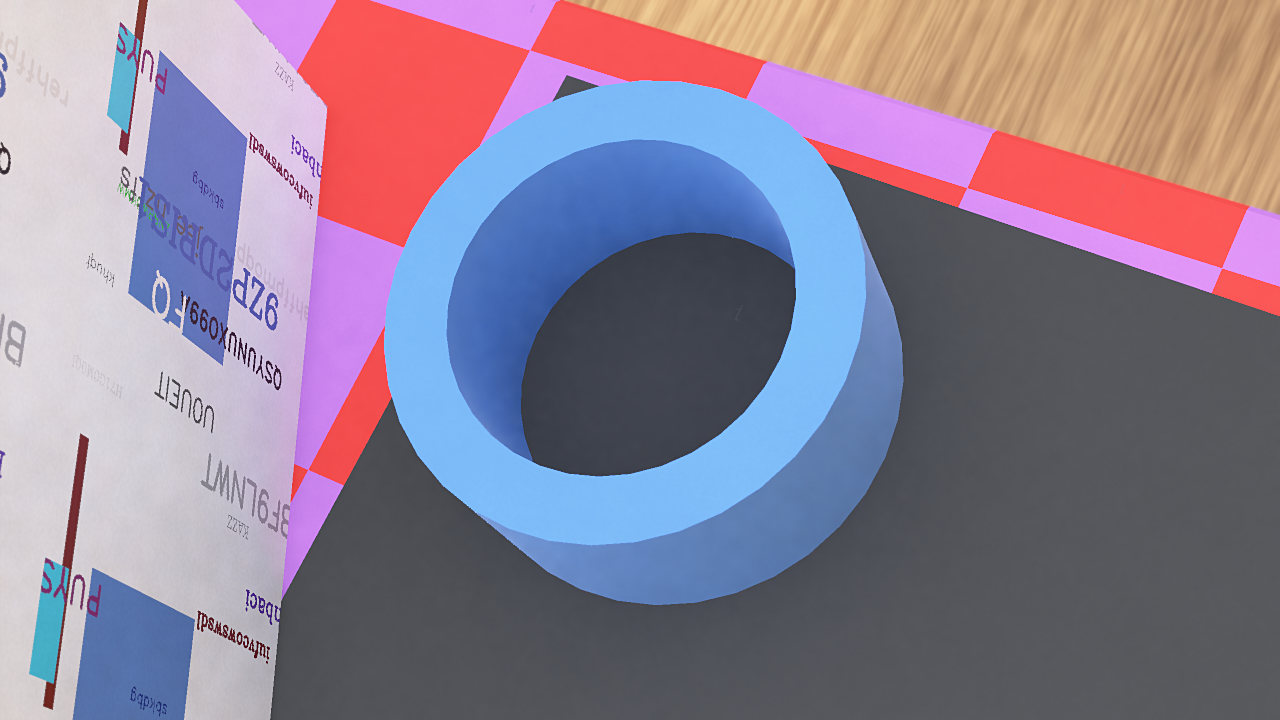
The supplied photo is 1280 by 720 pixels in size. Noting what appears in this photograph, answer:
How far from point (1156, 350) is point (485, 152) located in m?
0.15

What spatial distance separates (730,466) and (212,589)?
4.76 inches

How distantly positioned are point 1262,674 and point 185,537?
22.4 centimetres

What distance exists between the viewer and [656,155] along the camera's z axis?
43.0 centimetres

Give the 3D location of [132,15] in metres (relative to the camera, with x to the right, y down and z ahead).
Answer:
(-0.107, -0.073, 0.416)

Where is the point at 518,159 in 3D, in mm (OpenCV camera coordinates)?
(-27, -44, 431)

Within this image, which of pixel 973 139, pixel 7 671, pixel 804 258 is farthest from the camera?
pixel 973 139

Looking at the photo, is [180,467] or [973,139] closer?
[180,467]

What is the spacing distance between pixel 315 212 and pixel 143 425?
0.346ft

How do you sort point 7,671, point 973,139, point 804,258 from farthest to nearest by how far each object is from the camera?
point 973,139 > point 804,258 > point 7,671

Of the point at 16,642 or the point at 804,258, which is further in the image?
the point at 804,258

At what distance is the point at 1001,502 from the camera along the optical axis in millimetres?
423

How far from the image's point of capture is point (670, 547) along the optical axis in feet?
1.30

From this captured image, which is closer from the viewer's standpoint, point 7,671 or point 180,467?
point 7,671

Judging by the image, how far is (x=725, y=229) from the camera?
0.46 meters

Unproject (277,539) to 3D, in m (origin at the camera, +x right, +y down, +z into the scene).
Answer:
(-0.085, 0.042, 0.462)

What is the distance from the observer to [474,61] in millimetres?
503

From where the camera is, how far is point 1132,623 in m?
0.41

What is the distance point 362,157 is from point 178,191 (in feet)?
0.26

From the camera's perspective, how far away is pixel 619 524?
39.3 cm

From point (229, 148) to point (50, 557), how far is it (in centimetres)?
12.1

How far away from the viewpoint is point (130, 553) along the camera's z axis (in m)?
0.40

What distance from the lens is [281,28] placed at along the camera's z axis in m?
0.52
